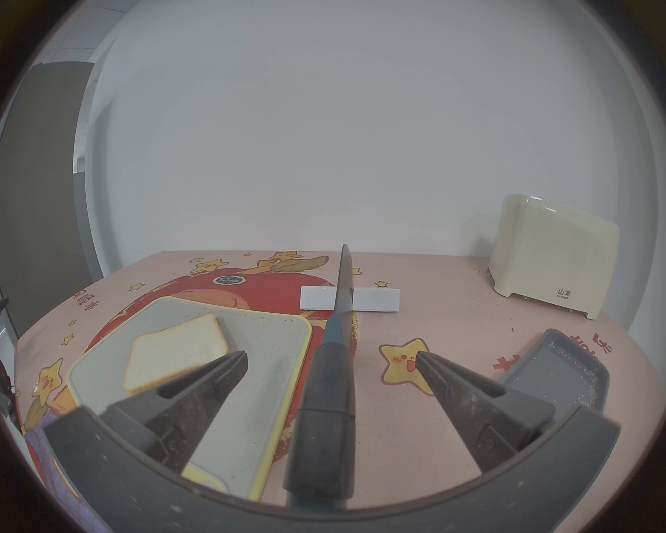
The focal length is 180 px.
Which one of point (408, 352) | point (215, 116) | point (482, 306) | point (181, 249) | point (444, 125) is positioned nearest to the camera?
point (408, 352)

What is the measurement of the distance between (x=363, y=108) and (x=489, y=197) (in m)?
0.357

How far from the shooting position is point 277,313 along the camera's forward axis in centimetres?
20.0

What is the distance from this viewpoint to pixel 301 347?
0.153m

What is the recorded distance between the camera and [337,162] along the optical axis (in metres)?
0.356

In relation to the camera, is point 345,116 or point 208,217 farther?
point 208,217

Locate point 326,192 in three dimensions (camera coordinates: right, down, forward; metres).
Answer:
(-0.014, -0.164, 0.382)

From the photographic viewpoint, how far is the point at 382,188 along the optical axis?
365 mm

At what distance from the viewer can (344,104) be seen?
0.306m

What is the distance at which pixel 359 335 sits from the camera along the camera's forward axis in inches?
6.75

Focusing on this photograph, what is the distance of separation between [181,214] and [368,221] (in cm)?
54.0

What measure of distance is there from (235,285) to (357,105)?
43.4 cm

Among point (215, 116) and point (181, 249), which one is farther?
point (181, 249)

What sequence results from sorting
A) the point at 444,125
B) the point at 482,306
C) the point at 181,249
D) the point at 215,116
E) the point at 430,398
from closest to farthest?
the point at 430,398 < the point at 482,306 < the point at 444,125 < the point at 215,116 < the point at 181,249

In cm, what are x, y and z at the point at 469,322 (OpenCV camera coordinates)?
(16.1, 6.5, 17.4)

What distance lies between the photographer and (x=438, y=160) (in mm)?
326

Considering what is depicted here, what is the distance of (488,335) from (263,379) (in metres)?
0.224

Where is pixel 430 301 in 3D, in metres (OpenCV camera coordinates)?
(0.131, 0.047, 0.221)

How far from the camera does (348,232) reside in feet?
1.341

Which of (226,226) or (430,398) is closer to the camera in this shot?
(430,398)

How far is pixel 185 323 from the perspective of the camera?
0.156 metres

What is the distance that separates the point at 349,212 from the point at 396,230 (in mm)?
114

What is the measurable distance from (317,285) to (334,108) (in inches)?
14.74
